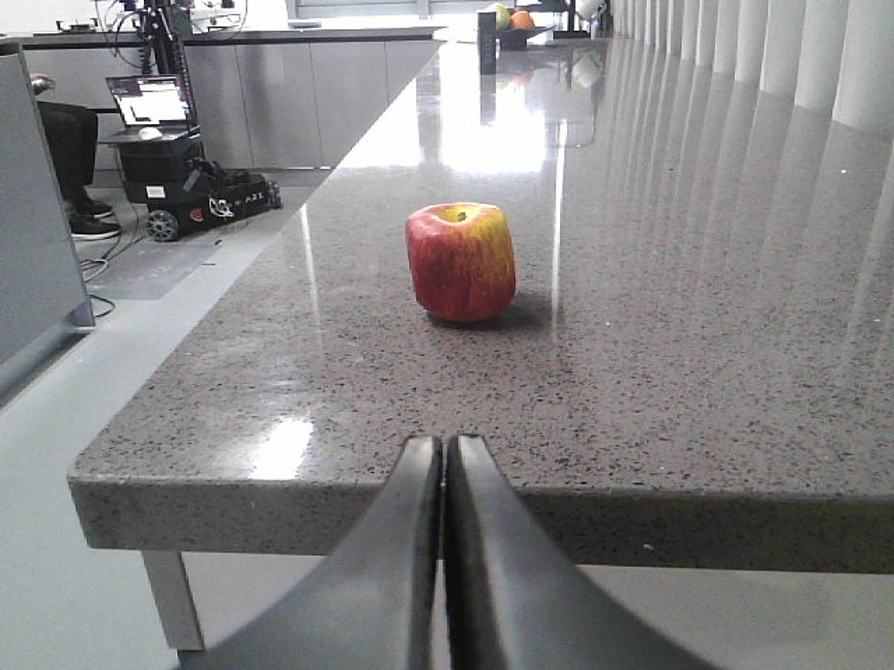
What's the apple's width? Answer in centimetres. Reply in plain English.
Answer:
About 6 centimeters across.
The fruit bowl or the apple, farther from camera? Reply in plain English.
Answer:
The fruit bowl is more distant.
I need the actual distance from the fruit bowl to the apple, not the on-screen one. Answer in centimetres. Reply in plain English.
Answer:
Approximately 207 centimeters.
